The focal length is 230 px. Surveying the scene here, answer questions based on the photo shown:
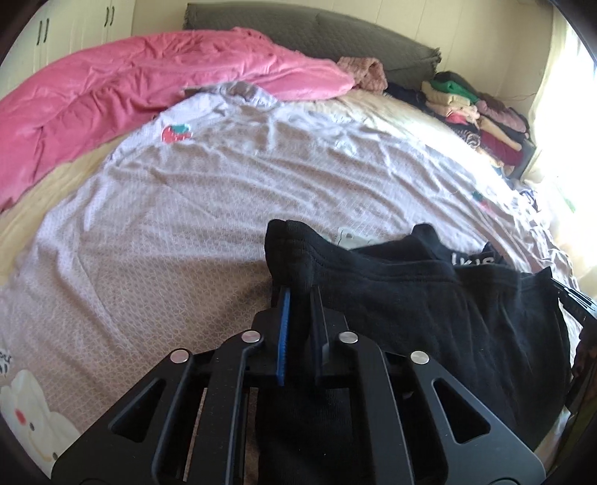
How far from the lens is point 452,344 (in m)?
0.116

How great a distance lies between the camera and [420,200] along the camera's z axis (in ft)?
0.901

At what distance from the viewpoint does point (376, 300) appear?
128 millimetres

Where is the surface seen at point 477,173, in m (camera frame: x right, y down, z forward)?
(0.548, -0.197, 0.523)

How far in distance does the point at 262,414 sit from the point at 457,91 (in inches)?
76.20

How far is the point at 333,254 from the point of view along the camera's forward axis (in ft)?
0.470

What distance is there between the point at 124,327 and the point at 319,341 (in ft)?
0.403

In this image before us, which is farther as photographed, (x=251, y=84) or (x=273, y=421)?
(x=251, y=84)

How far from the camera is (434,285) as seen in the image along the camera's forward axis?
147mm

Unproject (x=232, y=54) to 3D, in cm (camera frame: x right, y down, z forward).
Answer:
(-17.5, -48.9, 45.1)

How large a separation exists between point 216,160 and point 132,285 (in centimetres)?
17.5

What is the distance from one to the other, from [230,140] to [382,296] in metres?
0.280

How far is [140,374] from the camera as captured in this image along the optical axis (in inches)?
3.57

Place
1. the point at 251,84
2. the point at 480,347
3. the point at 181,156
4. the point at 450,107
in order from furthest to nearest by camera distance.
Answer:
the point at 450,107, the point at 251,84, the point at 181,156, the point at 480,347

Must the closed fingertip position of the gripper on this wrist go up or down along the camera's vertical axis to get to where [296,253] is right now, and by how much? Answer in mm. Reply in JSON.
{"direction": "up", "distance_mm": 26}

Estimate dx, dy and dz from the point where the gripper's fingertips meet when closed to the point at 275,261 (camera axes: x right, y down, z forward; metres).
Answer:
(-0.013, -0.021, 0.005)

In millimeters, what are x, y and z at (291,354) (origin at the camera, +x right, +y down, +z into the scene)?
(-3, 59, 105)

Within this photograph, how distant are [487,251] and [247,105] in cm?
50.0

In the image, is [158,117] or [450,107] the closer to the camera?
[158,117]

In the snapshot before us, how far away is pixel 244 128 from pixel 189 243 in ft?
0.784

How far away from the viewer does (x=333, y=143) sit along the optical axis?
0.314 metres

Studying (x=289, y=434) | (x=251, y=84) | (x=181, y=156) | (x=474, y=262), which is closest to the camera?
(x=289, y=434)

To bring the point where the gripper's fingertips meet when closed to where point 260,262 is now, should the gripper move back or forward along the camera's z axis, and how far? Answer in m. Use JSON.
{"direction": "forward", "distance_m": 0.033}

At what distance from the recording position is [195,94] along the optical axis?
0.393 m

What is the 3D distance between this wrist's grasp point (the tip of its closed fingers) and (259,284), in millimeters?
33

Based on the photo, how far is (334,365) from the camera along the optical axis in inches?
2.59

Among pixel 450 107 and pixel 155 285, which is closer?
pixel 155 285
